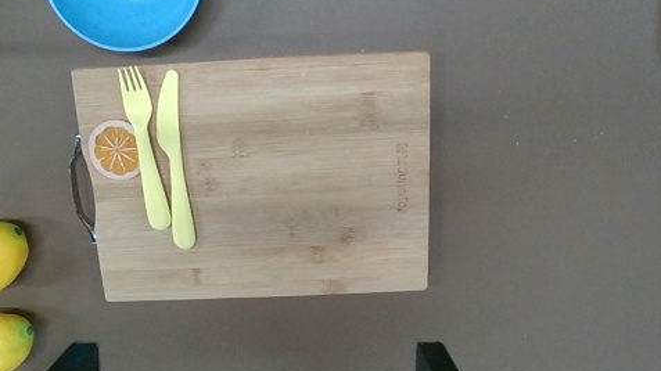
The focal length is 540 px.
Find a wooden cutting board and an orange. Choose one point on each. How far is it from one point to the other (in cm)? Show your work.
Wooden cutting board: pixel (308, 148), depth ≈ 50.7 cm
Orange: pixel (111, 141), depth ≈ 50.5 cm
Difference across the image ≈ 18.5 cm
Depth difference = 50.7 - 50.5 = 0.2 cm
Distance = √(difference across the image² + depth difference²) = √(18.5² + 0.2²) = 18.5 cm
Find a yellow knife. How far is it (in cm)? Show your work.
Pixel: (166, 111)
Edge pixels: (164, 78), (183, 248)
Size in pixels = √((183 - 164)² + (248 - 78)²) = 171 px
Actual size ≈ 16.6 cm
Distance from the camera = focal length · actual size / size in pixels = 540 · 16.6 / 171 = 52.4 cm
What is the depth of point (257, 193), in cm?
51.9
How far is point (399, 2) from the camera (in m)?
0.487
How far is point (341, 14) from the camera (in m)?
0.490
